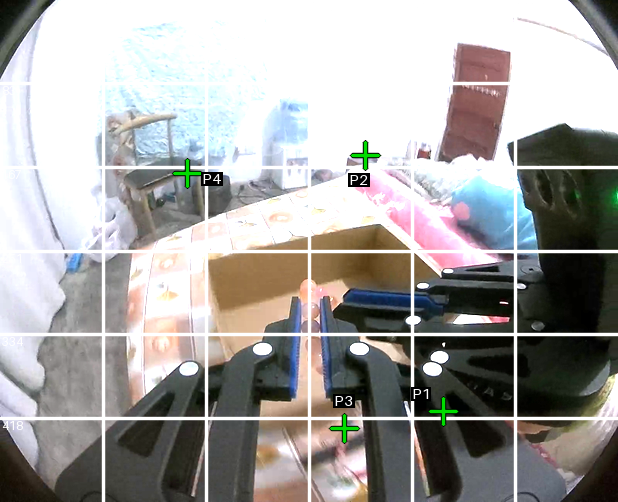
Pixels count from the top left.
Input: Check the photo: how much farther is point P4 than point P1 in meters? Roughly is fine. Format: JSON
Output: {"estimate_m": 1.07}
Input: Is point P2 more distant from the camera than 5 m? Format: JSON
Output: {"estimate": false}
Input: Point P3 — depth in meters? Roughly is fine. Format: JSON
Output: {"estimate_m": 0.23}
